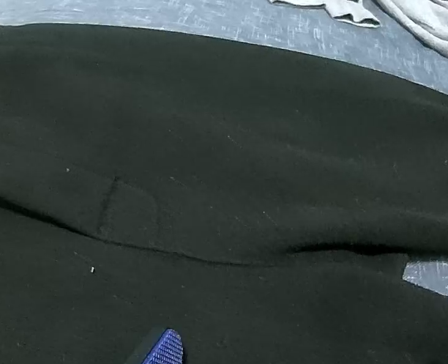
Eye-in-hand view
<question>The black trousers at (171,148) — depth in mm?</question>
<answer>~201 mm.</answer>
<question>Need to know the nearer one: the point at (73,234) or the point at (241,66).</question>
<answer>The point at (73,234).</answer>
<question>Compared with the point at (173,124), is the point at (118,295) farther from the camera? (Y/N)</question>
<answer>N.</answer>
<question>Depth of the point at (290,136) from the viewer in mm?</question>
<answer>~225 mm.</answer>
